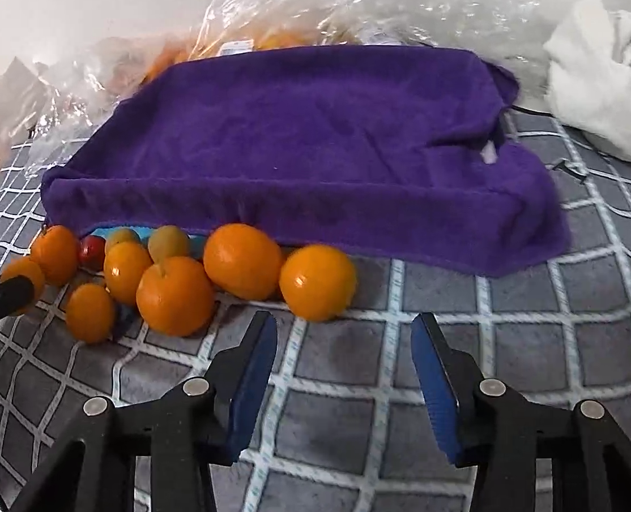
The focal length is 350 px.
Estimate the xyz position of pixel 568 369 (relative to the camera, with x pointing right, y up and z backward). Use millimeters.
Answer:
(109, -53, -117)

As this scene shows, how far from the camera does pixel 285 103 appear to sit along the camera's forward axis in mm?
287

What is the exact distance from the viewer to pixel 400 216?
15.9 centimetres

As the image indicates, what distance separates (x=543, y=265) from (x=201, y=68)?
361 mm

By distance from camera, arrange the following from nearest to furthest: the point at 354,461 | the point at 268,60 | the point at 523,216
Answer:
the point at 354,461 < the point at 523,216 < the point at 268,60

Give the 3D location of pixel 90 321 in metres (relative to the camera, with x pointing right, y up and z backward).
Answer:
(-0.122, -0.037, -0.158)

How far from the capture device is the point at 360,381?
0.138m

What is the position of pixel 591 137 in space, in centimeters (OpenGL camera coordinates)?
(21.5, 9.0, -19.9)

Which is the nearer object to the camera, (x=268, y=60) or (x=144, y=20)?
(x=268, y=60)

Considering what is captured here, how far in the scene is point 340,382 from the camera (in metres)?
0.139

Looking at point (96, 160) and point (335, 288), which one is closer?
point (335, 288)

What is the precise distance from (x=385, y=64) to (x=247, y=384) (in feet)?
0.965

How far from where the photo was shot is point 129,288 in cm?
16.7

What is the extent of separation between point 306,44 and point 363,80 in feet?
0.368

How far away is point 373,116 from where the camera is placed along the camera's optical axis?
0.253m

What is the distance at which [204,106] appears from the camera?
1.017 feet

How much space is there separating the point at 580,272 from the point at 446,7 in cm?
33.1

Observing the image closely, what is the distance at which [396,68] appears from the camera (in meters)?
0.276

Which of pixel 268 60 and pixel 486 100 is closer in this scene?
pixel 486 100

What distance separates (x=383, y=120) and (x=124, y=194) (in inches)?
7.60

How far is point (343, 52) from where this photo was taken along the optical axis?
28.5 cm

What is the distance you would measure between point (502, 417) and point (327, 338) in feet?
0.315

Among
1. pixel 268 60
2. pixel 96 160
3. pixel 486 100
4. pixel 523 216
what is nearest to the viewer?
pixel 523 216
